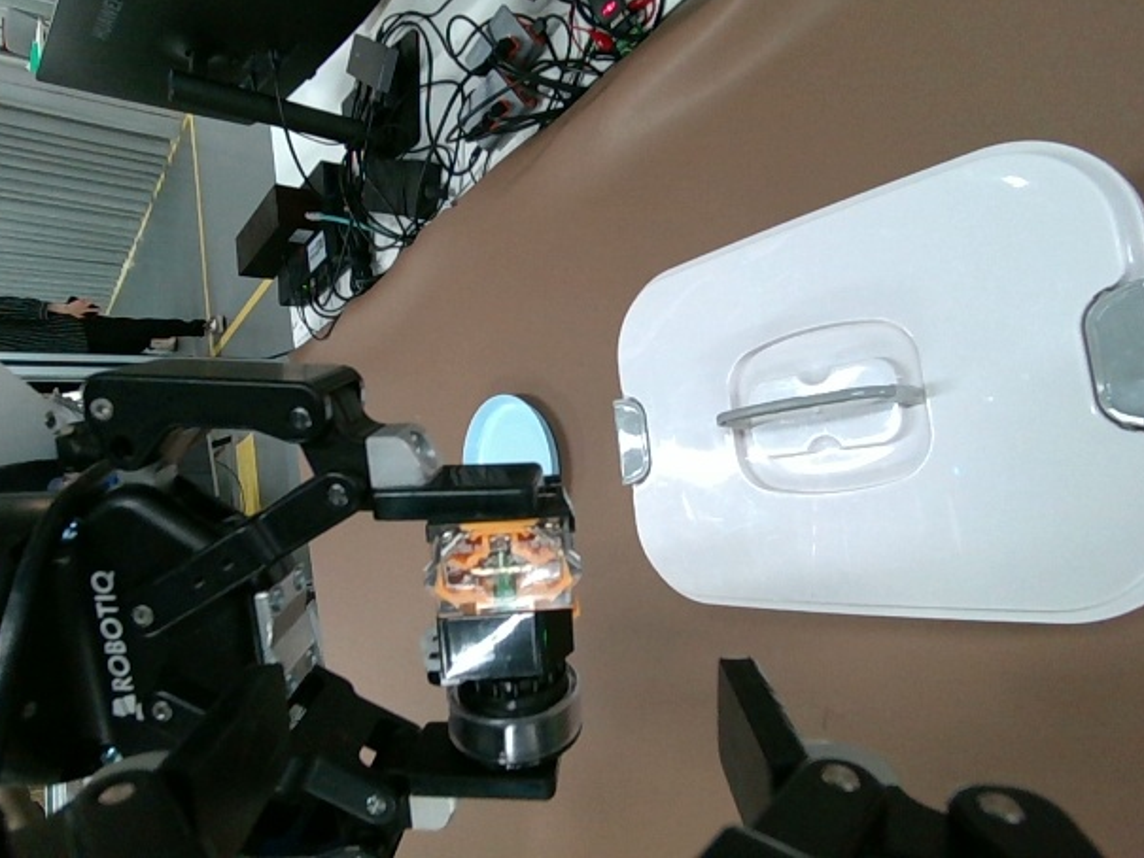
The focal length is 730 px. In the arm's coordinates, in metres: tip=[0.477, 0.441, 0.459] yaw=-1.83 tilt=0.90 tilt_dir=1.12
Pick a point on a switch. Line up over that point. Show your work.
Switch: pixel (503, 613)
Spot straight below the gripper: (546, 661)
Gap right in the image: about -0.006 m
Gap up in the image: about 0.011 m
Image right, in the arm's axes = (cos(yaw), sin(yaw)) = (cos(-1.83), sin(-1.83)) = (-0.256, -0.967)
Image up, in the arm's axes = (-sin(yaw), cos(yaw)) = (0.967, -0.256)
Move = gap right * image right + gap up * image up = -0.006 * (-0.256, -0.967) + 0.011 * (0.967, -0.256) = (0.012, 0.003) m
New position = tip + move = (0.477, 0.441) + (0.012, 0.003) = (0.489, 0.444) m
Length of the move = sqrt(0.012^2 + 0.003^2) = 0.012 m
Lined up to begin with (within 0.02 m)? 0.012 < 0.02, so yes
